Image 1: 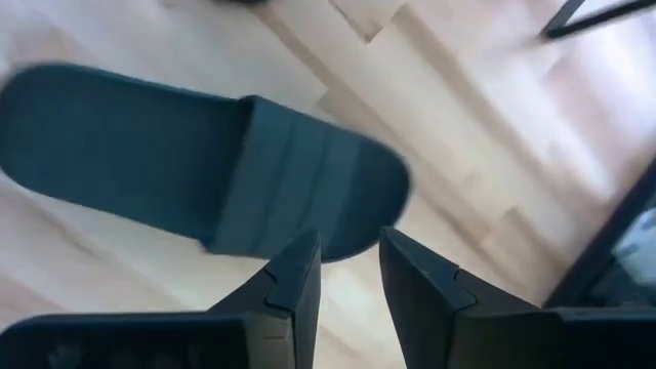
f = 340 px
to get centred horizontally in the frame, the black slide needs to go right.
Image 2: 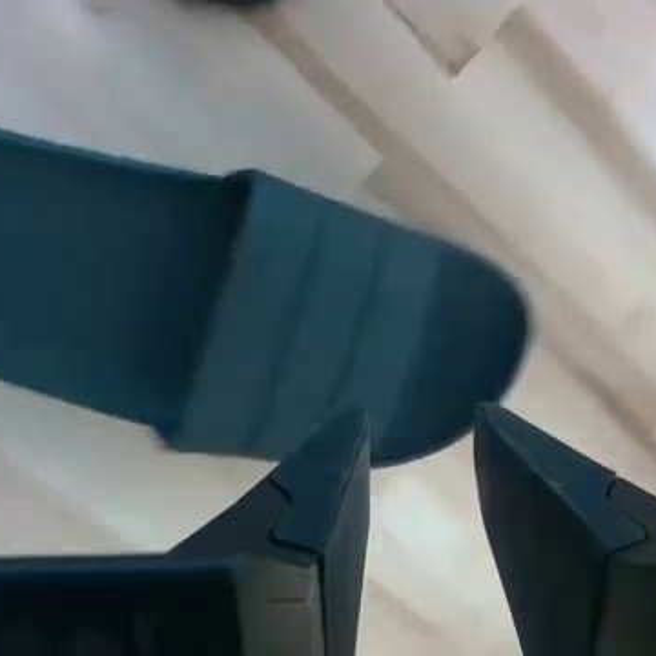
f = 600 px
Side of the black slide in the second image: left.
